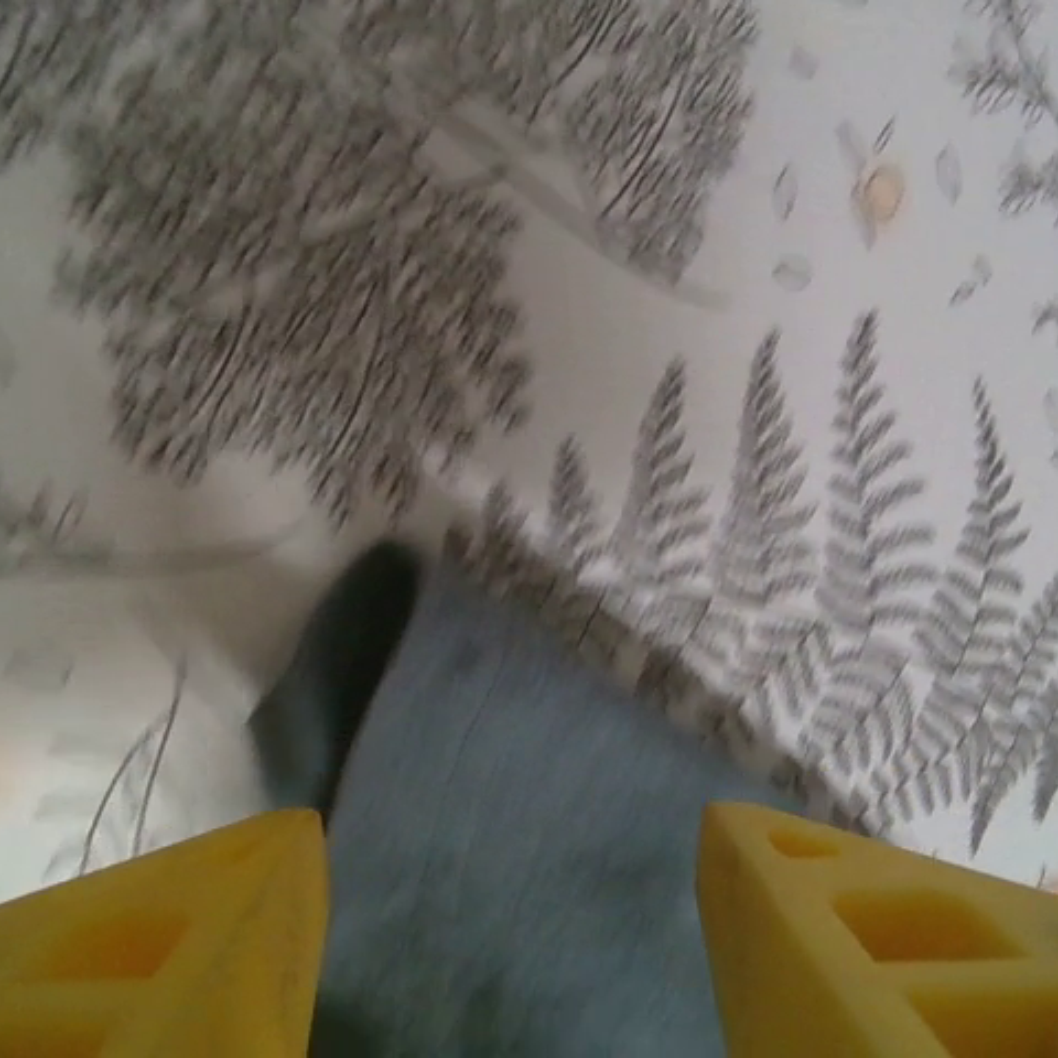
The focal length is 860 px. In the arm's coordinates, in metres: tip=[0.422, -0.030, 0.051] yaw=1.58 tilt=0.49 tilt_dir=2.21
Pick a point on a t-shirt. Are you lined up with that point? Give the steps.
T-shirt: at (512, 816)
Where the gripper would land: (428, 742)
Gap right in the image ≈ 0.013 m
Gap up in the image ≈ -0.013 m
Image right, in the arm's axes = (cos(yaw), sin(yaw)) = (cos(1.58), sin(1.58)) = (-0.009, 1.000)
Image up, in the arm's axes = (-sin(yaw), cos(yaw)) = (-1.000, -0.009)
Move = gap right · image right + gap up · image up = 0.013 · (-0.009, 1.000) + (-0.013) · (-1.000, -0.009) = (0.013, 0.013) m
New position = tip + move = (0.422, -0.030) + (0.013, 0.013) = (0.435, -0.017) m
Distance to move = √(0.013² + 0.013²) = 0.018 m
Lined up (within 0.02 m)? 0.018 < 0.02, so yes
